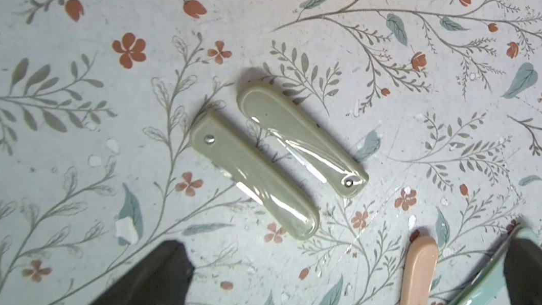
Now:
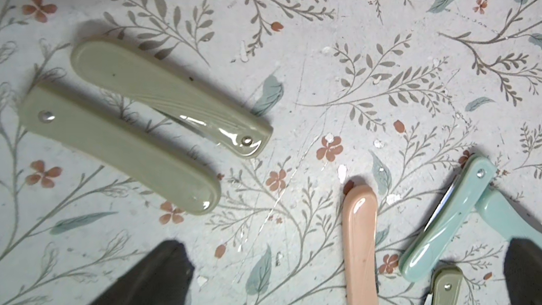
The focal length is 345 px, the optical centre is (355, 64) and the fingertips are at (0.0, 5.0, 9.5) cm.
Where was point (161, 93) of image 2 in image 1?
[295, 134]
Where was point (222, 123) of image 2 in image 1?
[333, 165]
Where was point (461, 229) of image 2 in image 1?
[500, 290]
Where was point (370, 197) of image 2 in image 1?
[432, 247]
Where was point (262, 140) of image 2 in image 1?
[360, 184]
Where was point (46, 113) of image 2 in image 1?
[210, 136]
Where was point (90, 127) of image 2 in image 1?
[237, 152]
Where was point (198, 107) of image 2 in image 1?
[319, 149]
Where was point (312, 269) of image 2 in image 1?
[372, 304]
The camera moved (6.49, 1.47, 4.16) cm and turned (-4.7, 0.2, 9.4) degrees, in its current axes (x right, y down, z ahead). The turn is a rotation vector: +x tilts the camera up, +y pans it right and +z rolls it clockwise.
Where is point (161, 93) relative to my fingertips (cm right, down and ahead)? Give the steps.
Same point in image 1: (295, 134)
Lens distortion: small
With the camera's turn undone = (295, 134) rotated by (4.7, -0.2, -9.4) degrees = (304, 114)
Shift in x = 304 - 161 = 143 px
Pixels from centre = 304 - 355 = -51 px
Depth = (focal length × move right - pixels from centre × move ahead) / shift = (345 × 6.49 - (-51) × 4.16) / 143 = (2239.05 - (-212.16)) / 143 = 2451.21 / 143 = 17.1 cm
Right of the camera = (x - centre x) × depth / focal length = (161 - 355) × 17.1 / 345 = -9.6 cm
Down from the camera = (y - centre y) × depth / focal length = (93 - 64) × 17.1 / 345 = 1.4 cm
From the fingertips = (right, down, depth) - fingertips = (-9.6, 1.4, 17.1) - (0.0, 5.0, 9.5) = (-9.6, -3.6, 7.6) cm
Would closing now pinch that exact spot? no
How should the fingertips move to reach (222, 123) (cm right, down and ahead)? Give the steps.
Same point in image 1: (333, 165)
Lens distortion: small
With the camera's turn undone = (333, 165) rotated by (4.7, -0.2, -9.4) degrees = (346, 137)
Shift in x = 346 - 222 = 124 px
Pixels from centre = 346 - 355 = -9 px
Depth = (focal length × move right - pixels from centre × move ahead) / shift = (345 × 6.49 - (-9) × 4.16) / 124 = (2239.05 - (-37.44)) / 124 = 2276.49 / 124 = 18.4 cm
Right of the camera ≈ -7.1 cm
Down from the camera ≈ 2.9 cm
From the fingertips = (right, down, depth) - fingertips = (-7.1, 2.9, 18.4) - (0.0, 5.0, 9.5) = (-7.1, -2.1, 8.9) cm
Would closing now pinch that exact spot? no
